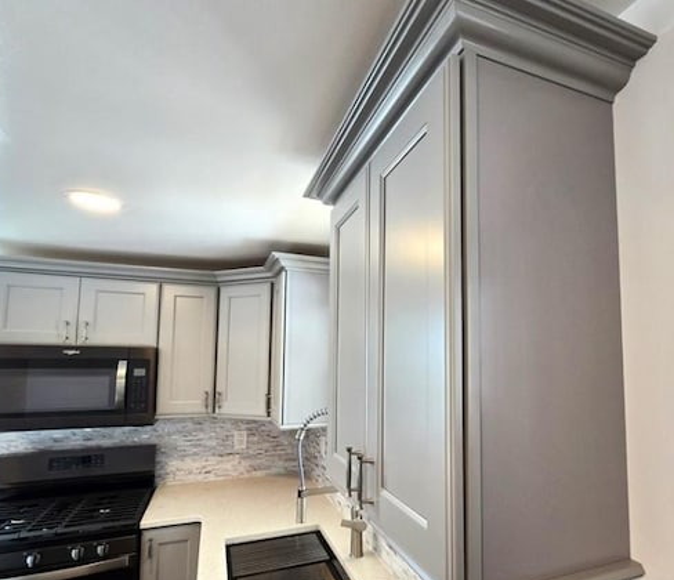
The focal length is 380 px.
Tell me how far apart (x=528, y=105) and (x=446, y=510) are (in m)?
0.70

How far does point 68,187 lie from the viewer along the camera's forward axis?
1502 mm

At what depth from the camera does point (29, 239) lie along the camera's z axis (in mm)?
2126

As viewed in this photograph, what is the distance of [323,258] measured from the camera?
7.31ft

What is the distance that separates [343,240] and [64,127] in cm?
88

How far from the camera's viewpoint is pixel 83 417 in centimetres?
203

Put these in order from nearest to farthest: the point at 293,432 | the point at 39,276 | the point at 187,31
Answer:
the point at 187,31, the point at 39,276, the point at 293,432

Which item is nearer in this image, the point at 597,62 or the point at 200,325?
the point at 597,62

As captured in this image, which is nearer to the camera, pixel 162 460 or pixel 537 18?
pixel 537 18

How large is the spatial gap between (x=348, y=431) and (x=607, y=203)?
782 mm

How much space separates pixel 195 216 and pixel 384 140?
1166 mm

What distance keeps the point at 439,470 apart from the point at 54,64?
46.8 inches

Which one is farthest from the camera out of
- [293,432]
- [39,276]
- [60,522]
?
[293,432]

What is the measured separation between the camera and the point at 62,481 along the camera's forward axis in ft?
7.02

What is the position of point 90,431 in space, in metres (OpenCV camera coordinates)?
(-1.62, 0.93, 2.34)

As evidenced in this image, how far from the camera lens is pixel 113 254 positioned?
2429mm

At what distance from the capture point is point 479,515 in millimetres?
569

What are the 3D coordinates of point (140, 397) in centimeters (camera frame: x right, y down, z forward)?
(-118, 65, 217)

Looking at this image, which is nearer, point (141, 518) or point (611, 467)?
point (611, 467)

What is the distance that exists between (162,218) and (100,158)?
536mm

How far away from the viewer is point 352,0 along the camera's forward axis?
0.77 metres

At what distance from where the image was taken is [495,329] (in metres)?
0.63

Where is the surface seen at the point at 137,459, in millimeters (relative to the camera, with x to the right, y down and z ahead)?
(-1302, 1105, 2316)
